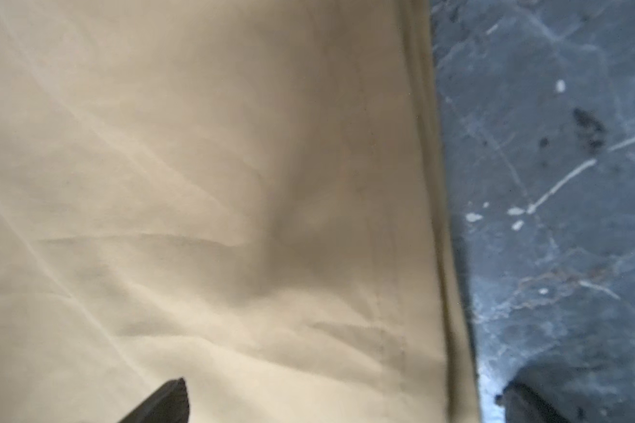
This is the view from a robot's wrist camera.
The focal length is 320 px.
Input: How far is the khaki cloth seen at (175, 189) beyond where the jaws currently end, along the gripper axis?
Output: 0.037m.
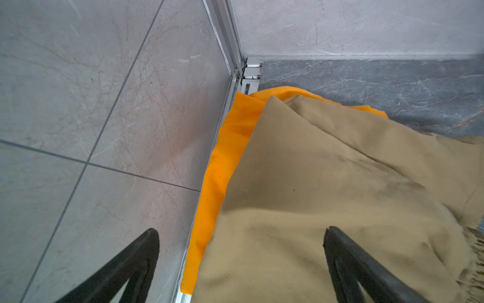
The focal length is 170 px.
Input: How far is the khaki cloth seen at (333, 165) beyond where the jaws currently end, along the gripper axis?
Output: 0.078m.
